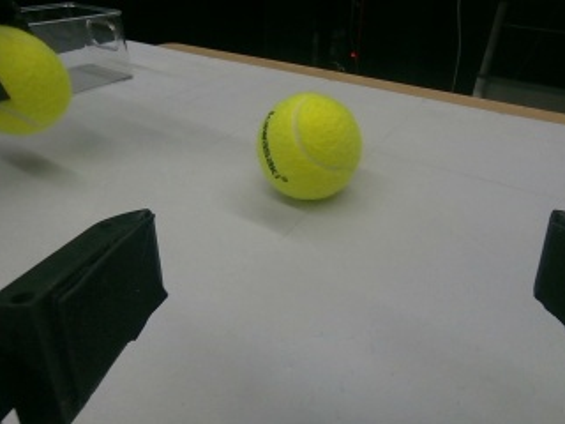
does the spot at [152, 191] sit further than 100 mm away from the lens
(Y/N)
Y

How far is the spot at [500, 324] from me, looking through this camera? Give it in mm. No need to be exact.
170 mm

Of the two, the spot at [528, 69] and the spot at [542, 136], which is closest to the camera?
the spot at [542, 136]

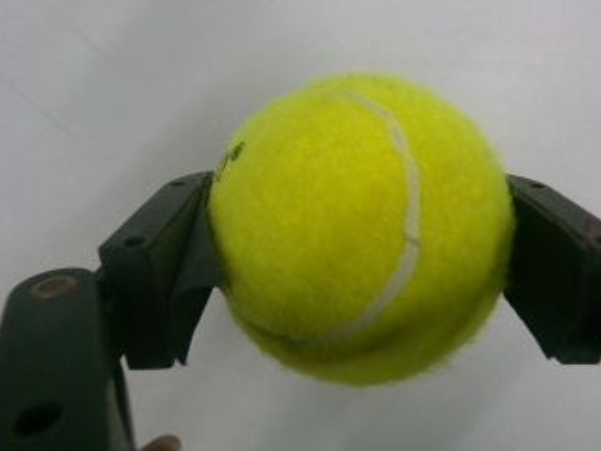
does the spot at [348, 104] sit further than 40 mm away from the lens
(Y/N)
Y

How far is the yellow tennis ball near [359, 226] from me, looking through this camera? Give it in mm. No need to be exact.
77 mm

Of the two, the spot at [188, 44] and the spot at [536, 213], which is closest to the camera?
the spot at [536, 213]

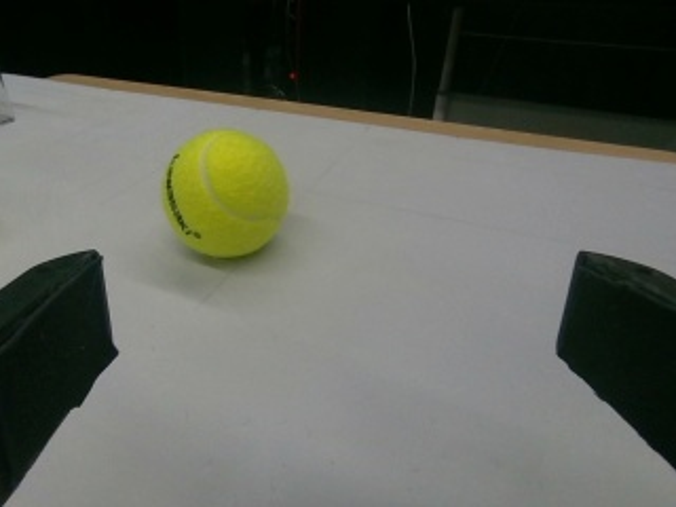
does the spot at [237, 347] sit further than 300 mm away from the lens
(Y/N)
N

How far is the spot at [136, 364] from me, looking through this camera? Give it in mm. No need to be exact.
183 mm

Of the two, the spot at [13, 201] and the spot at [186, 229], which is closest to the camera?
the spot at [186, 229]

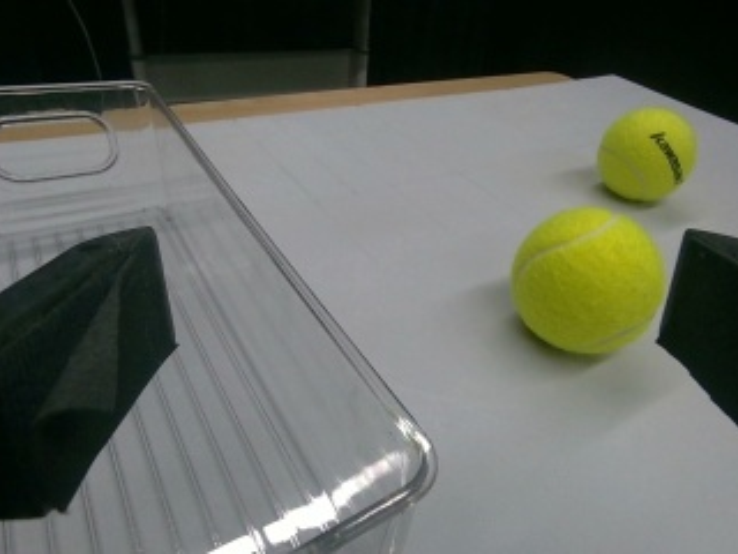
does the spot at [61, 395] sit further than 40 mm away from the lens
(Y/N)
Y

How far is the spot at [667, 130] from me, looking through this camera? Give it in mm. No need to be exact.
326 mm

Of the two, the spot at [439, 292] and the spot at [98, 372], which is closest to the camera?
the spot at [98, 372]

